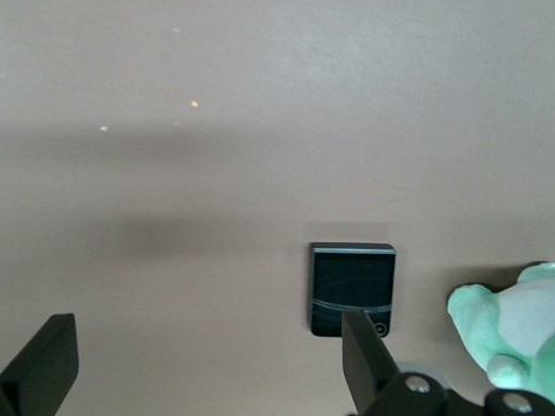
The distance separating the green plush toy from the fingertips is 26.1 cm.
